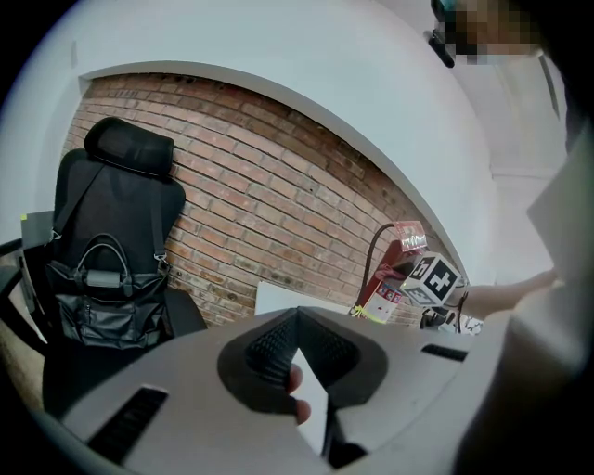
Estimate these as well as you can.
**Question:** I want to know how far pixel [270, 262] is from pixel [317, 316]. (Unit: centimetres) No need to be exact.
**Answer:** 52 centimetres

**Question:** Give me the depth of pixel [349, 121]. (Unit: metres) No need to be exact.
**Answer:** 0.38 metres

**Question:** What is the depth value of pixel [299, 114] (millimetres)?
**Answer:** 469 millimetres

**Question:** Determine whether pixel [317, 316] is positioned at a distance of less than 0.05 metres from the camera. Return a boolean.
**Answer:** False

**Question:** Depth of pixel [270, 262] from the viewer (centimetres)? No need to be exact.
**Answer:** 59 centimetres

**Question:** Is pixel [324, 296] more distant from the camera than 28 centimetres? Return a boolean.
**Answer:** True

